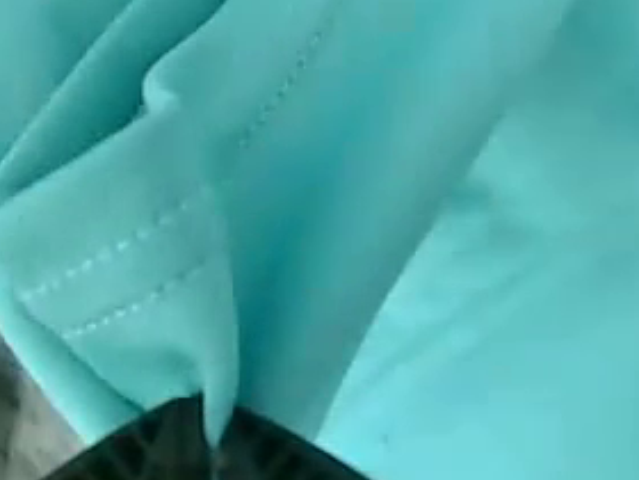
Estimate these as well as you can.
Input: Estimate how far from the lens the surface at (254,458) is. In cm, please.
Output: 11.9 cm.
Input: Please determine how far apart the surface at (526,469) and the surface at (295,462) are. In cm, please.
Output: 11.2 cm.
Input: What is the distance between the surface at (478,30) and the surface at (434,72), measured point to point? In cm, please.
Output: 0.9 cm.
Input: Of the two, the surface at (503,446) and the surface at (295,462), which is closest to the camera?
Output: The surface at (295,462).
Input: What is the depth value of the surface at (478,30)? In cm, please.
Output: 16.0 cm.
Input: From the camera's viewpoint, is the surface at (526,469) closer in than the surface at (434,72)?
Output: No.
